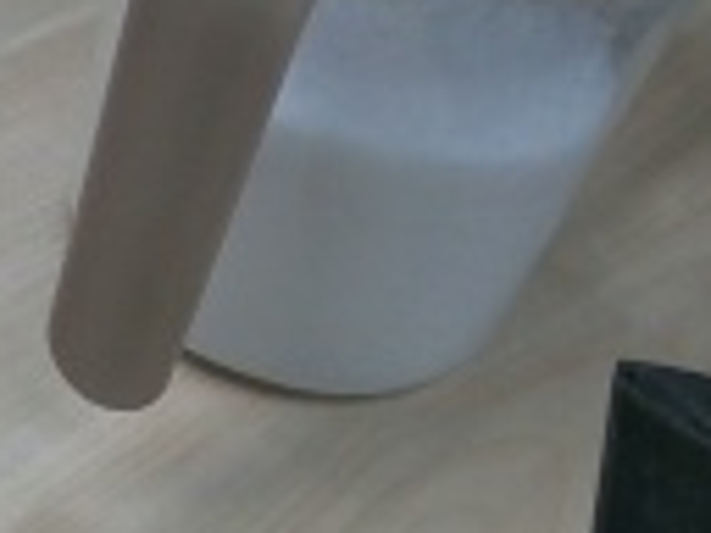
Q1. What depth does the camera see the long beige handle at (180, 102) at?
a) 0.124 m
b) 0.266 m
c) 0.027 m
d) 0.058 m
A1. a)

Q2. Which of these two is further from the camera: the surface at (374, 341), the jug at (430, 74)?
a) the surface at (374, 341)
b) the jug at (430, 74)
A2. a)

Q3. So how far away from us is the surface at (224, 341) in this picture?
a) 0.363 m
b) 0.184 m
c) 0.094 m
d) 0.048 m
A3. b)

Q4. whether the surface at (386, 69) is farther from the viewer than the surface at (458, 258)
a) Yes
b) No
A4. b)

